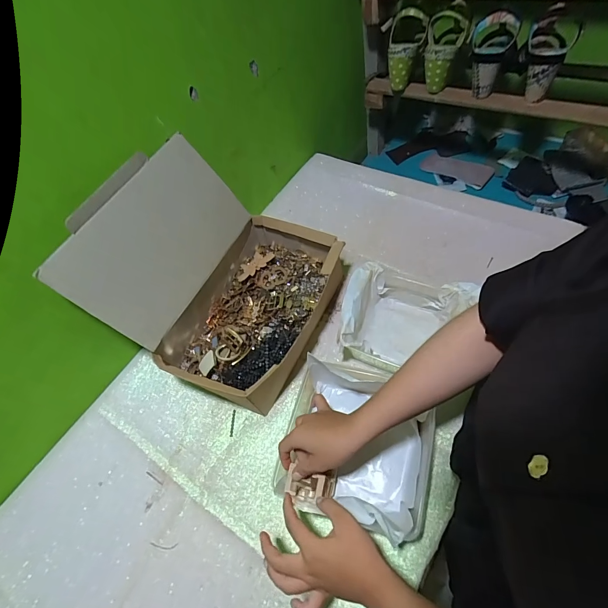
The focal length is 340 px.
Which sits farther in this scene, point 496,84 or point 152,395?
point 496,84

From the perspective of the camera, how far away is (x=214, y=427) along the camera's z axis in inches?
22.62

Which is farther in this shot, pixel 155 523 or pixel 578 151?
pixel 578 151

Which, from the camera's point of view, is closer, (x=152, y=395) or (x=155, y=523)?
(x=155, y=523)

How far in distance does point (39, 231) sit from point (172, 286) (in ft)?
0.70

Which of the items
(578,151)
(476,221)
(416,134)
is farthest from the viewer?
(416,134)

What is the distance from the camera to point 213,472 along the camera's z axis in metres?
0.54

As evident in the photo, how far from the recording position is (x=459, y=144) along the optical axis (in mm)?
1010

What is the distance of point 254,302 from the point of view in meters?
0.64

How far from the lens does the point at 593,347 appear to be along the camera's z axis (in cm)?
21.5

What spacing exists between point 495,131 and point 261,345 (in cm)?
95.8

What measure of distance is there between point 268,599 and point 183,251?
530 millimetres

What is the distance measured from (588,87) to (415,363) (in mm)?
701

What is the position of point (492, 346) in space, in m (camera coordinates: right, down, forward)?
(0.196, 0.044, 0.352)

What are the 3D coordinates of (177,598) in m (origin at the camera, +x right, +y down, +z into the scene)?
(-0.173, 0.401, 0.462)

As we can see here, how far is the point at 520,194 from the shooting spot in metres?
0.86

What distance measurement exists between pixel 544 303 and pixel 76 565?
0.69 metres

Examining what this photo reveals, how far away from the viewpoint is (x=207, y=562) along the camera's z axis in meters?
0.48

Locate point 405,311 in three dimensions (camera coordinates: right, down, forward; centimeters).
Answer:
(18.7, 1.4, 62.5)

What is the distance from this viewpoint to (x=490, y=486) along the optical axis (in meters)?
0.26

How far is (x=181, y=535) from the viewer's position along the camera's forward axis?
50.0 cm

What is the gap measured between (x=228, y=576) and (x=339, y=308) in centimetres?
44.9

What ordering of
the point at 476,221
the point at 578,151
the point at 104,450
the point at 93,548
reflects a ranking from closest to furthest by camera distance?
the point at 93,548
the point at 104,450
the point at 476,221
the point at 578,151
